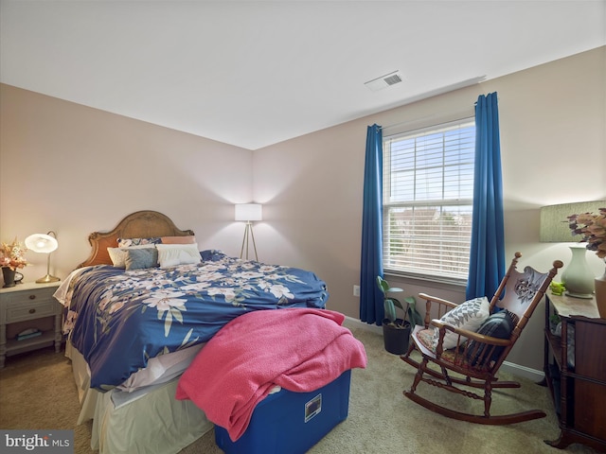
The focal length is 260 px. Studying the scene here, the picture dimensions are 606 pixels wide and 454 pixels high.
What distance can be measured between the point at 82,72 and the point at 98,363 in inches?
95.6

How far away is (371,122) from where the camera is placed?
3.16 meters

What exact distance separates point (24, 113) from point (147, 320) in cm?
277

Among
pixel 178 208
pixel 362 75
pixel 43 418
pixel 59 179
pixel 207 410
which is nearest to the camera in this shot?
pixel 207 410

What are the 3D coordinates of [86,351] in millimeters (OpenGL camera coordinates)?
(-1445, -832, -1742)

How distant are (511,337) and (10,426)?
3.14 m

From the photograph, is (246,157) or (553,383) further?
(246,157)

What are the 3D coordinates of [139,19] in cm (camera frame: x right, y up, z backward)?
(-107, 137, -171)

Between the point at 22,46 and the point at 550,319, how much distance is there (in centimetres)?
449

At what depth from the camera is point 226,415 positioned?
120cm

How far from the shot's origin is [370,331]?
122 inches

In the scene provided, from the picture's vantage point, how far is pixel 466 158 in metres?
2.54

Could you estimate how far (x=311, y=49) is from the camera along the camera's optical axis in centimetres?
200

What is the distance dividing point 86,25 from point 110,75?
63 centimetres

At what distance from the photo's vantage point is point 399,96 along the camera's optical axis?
270 cm

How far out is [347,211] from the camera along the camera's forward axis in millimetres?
3389

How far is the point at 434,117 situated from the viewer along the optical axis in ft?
8.84

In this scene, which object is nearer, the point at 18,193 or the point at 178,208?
the point at 18,193

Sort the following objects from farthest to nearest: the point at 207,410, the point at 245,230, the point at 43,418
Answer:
1. the point at 245,230
2. the point at 43,418
3. the point at 207,410

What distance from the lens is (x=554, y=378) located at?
186 cm

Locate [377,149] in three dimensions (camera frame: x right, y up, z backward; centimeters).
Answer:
(86, 90, -303)

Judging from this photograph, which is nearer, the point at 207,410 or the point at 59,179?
the point at 207,410

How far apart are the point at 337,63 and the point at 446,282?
2264mm
